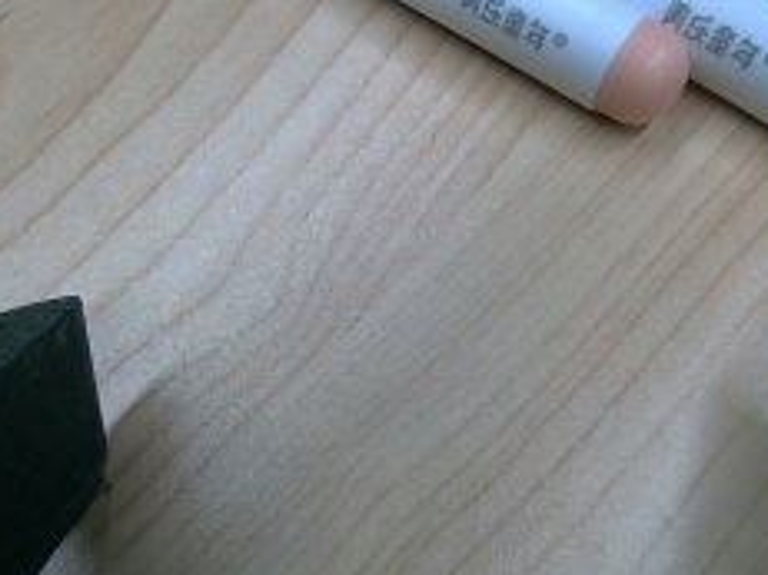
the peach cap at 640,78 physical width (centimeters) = 1.2
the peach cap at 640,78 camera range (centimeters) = 10.5
